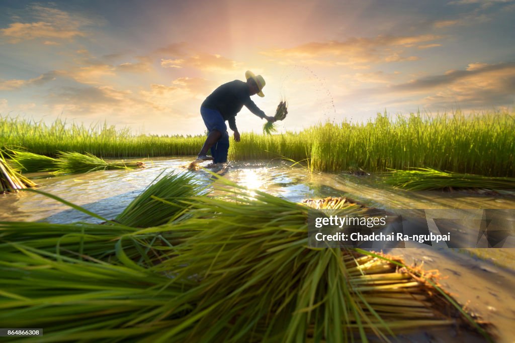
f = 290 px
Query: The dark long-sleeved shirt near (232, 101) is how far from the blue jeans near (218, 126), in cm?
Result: Best guess: 46.2 cm.
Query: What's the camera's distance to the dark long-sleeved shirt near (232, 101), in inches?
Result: It's roughly 167.8 in from the lens.
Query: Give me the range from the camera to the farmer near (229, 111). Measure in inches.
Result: Estimated at 170.4 in.
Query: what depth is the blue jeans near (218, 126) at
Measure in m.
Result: Maybe 4.096 m.
